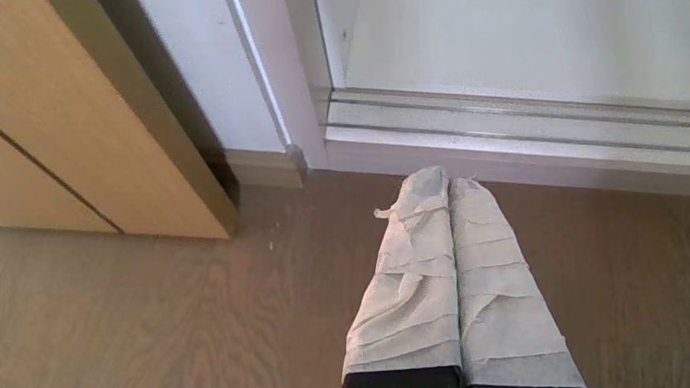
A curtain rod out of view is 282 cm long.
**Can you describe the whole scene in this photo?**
The photo looks down at a brown wood-grain floor next to a white wall and a pale, grooved sill or track. A light tan wooden piece of furniture stands on the left. Two gripper fingers wrapped in whitish tape reach in from the bottom.

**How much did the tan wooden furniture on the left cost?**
Can't tell from the photo

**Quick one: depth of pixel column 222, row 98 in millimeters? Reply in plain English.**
Pixel column 222, row 98 sits 636 millimeters from the camera.

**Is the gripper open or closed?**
Closed

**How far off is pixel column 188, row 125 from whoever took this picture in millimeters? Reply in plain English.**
The z-distance from the camera to pixel column 188, row 125 is 689 millimeters.

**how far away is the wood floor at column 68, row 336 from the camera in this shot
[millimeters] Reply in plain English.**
Seen from the camera, the wood floor at column 68, row 336 lies at a depth of 721 millimeters.

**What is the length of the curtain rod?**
282 cm

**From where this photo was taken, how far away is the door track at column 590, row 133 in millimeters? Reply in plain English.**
The range from the camera to the door track at column 590, row 133 is 715 millimeters.

